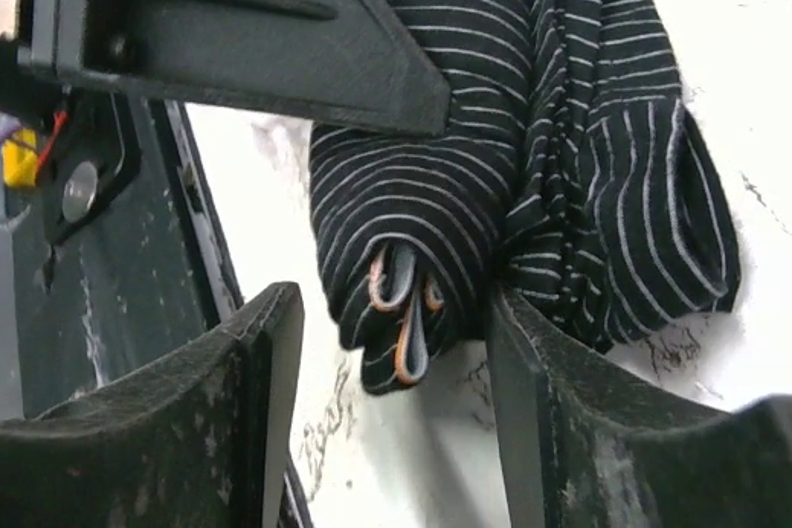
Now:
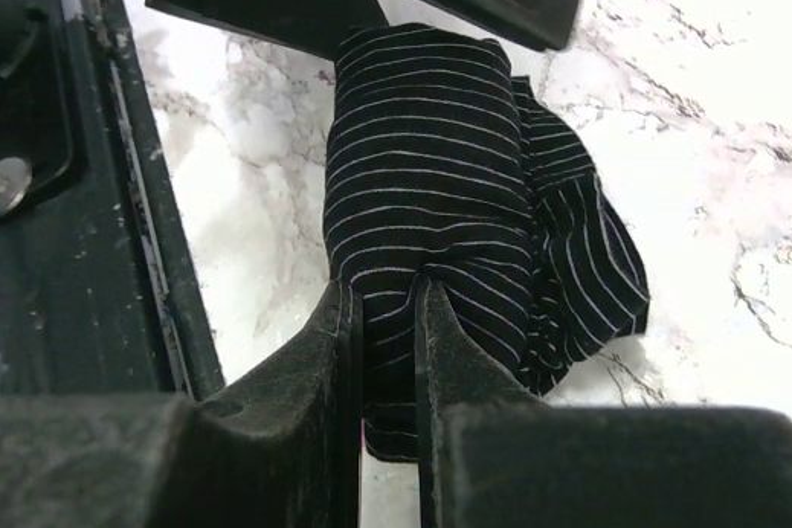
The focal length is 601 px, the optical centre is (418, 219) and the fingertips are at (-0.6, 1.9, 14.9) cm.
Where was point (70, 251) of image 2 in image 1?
[138, 238]
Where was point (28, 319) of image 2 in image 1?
[116, 304]
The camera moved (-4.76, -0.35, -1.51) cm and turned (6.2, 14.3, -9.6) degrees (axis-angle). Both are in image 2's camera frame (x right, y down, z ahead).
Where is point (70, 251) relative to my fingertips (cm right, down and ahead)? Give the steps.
In image 1: (138, 238)
Lens distortion: small
Without the rotation = (138, 238) rotated by (-6.2, -14.3, 9.6) degrees = (-80, 243)
Shift in x = -80 - 70 = -150 px
Pixels from centre = -80 - 418 = -498 px
Depth = (focal length × move right - pixels from centre × move ahead) / shift = (601 × (-4.76) - (-498) × (-1.51)) / (-150) = (-2860.76 - 751.98) / (-150) = -3612.74 / (-150) = 24.1 cm
Right of the camera = (x - centre x) × depth / focal length = (70 - 418) × 24.1 / 601 = -14.0 cm
Down from the camera = (y - centre y) × depth / focal length = (251 - 219) × 24.1 / 601 = 1.3 cm
Offset = (right, down, depth) - fingertips = (-14.0, 1.3, 24.1) - (-0.6, 1.9, 14.9) = (-13.4, -0.6, 9.2) cm
Would closing now pinch that exact spot? no
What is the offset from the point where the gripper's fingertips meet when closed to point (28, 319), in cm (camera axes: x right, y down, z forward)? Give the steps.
In image 1: (116, 304)
Lens distortion: small
Without the rotation = (116, 304) rotated by (-6.2, -14.3, 9.6) degrees = (-131, 317)
Shift in x = -131 - 28 = -159 px
Pixels from centre = -131 - 418 = -549 px
Depth = (focal length × move right - pixels from centre × move ahead) / shift = (601 × (-4.76) - (-549) × (-1.51)) / (-159) = (-2860.76 - 828.99) / (-159) = -3689.75 / (-159) = 23.2 cm
Right of the camera ≈ -15.3 cm
Down from the camera ≈ 3.9 cm
Offset = (right, down, depth) - fingertips = (-15.3, 3.9, 23.2) - (-0.6, 1.9, 14.9) = (-14.7, 2.0, 8.3) cm
Would closing now pinch that exact spot? no
